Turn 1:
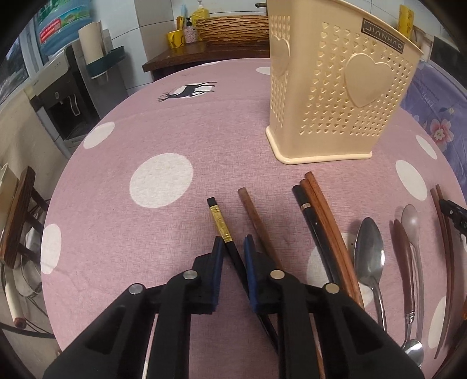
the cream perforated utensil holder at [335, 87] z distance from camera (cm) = 10
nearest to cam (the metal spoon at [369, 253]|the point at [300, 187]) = metal spoon at [369, 253]
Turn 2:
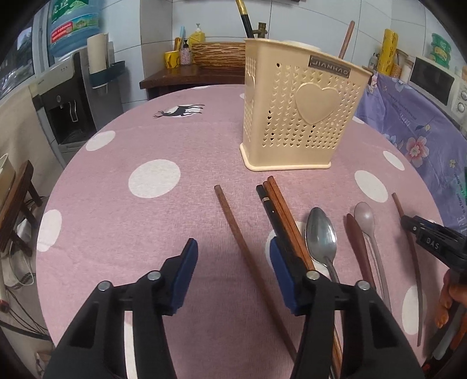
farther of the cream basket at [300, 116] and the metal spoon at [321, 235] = cream basket
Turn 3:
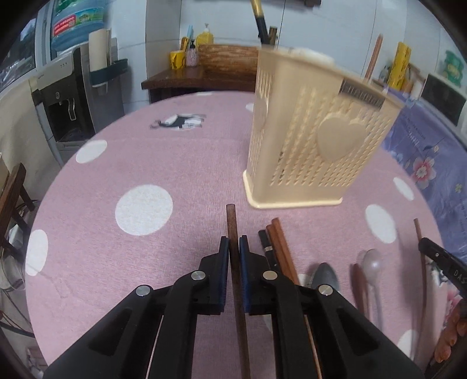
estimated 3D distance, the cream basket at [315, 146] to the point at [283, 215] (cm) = 9
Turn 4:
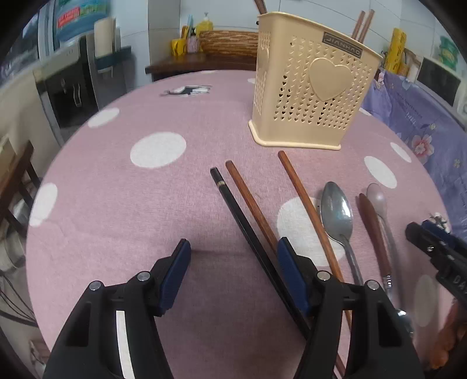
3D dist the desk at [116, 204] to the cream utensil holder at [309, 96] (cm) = 22
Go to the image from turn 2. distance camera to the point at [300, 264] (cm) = 8
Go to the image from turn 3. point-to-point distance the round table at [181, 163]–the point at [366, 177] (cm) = 32
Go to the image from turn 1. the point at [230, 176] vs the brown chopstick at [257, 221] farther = point at [230, 176]
